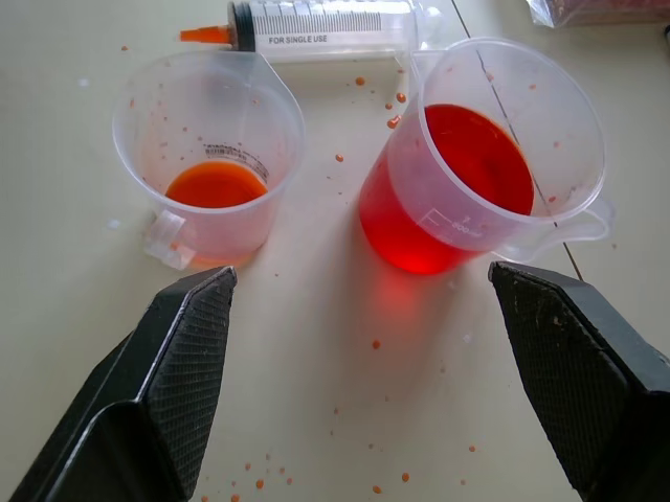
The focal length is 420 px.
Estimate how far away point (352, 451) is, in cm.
21.9
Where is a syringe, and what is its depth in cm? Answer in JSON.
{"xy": [304, 30], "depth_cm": 25.8}
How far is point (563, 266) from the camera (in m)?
0.279
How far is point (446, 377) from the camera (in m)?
0.241
